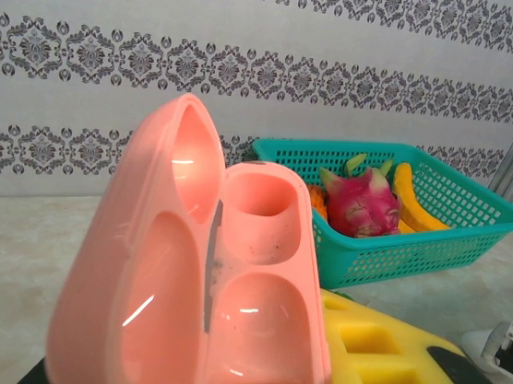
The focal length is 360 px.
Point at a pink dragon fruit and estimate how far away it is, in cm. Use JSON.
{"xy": [363, 208], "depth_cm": 48.7}
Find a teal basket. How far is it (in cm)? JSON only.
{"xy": [483, 217], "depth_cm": 56.0}
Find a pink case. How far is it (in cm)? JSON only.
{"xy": [117, 349], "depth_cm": 5.0}
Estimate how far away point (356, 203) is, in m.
0.495
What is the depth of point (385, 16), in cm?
55.3
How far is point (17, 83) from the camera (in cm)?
43.4
